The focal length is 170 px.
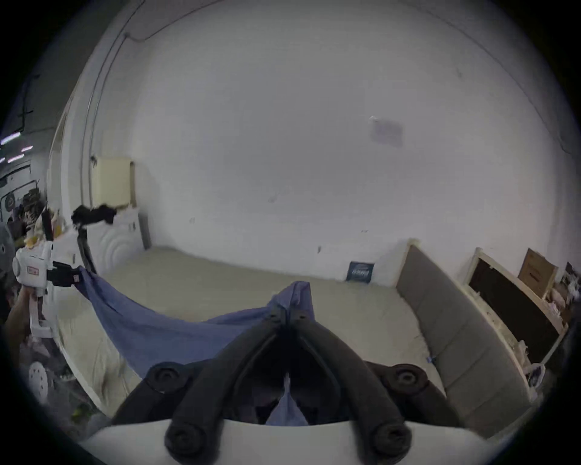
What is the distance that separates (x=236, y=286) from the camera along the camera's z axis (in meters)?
0.944

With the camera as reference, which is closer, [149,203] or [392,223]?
[392,223]

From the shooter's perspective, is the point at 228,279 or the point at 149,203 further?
the point at 149,203

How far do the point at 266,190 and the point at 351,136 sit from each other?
24.26 inches

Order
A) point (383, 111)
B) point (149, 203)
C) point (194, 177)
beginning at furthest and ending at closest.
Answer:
point (149, 203) → point (194, 177) → point (383, 111)

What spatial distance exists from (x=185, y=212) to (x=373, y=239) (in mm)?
1386

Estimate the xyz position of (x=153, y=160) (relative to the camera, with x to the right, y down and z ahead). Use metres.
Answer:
(-1.207, -0.637, 1.106)

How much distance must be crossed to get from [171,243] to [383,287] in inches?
67.84

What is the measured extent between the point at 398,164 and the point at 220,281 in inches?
51.64

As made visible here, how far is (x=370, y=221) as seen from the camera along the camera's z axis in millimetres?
1001

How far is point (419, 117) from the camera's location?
2.414ft

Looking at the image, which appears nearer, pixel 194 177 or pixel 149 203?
pixel 194 177

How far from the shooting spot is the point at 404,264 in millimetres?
946

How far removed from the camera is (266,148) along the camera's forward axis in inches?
38.17

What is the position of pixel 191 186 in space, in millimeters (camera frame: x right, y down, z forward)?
(-740, -344, 1118)

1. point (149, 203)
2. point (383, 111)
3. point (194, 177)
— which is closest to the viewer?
point (383, 111)

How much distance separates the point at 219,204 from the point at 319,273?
2.773 feet

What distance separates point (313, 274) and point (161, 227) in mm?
1377

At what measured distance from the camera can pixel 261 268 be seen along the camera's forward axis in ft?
3.866

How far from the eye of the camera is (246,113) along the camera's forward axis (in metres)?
0.913

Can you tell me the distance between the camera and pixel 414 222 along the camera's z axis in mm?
948

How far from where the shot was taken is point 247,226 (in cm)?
113.6

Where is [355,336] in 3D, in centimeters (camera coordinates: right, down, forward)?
(28.3, 45.4, 63.0)
